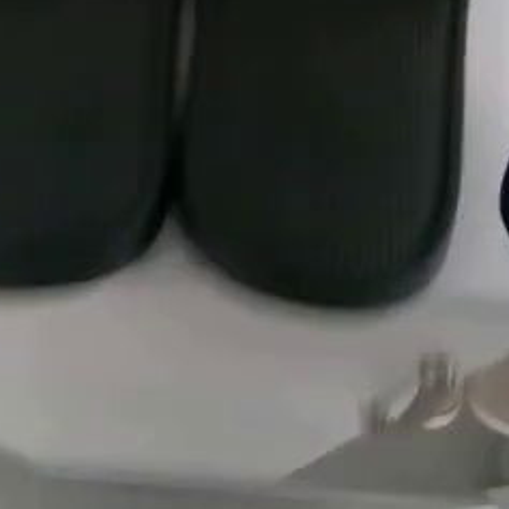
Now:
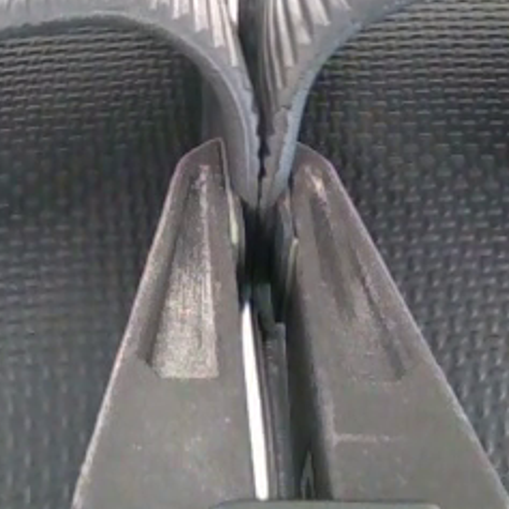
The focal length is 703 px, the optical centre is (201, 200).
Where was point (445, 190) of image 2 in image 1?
out of view
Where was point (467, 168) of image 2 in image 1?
out of view
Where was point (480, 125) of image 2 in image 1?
out of view
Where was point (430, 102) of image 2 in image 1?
out of view
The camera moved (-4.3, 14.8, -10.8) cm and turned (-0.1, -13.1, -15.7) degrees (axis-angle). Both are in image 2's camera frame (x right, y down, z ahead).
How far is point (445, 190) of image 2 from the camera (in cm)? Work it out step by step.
In image 1: out of view, so can't triangulate
Estimated depth ≈ 13.9 cm
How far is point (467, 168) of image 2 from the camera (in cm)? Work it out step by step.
In image 1: out of view, so can't triangulate
Estimated depth ≈ 14.0 cm
